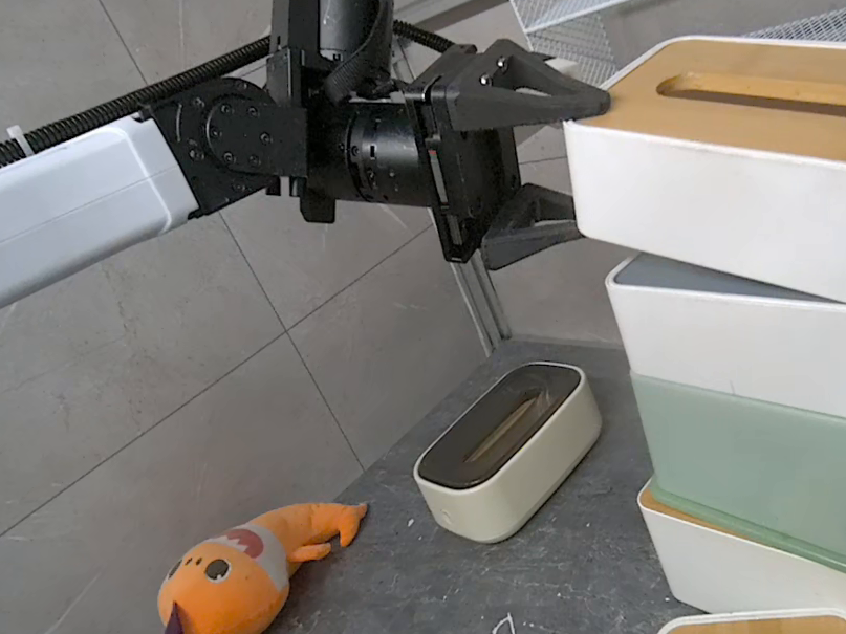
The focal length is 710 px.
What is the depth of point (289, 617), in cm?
71.3
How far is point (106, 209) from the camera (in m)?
0.357
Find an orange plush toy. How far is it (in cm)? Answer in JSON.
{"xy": [220, 596], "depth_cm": 65.0}
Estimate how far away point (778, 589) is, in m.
0.450
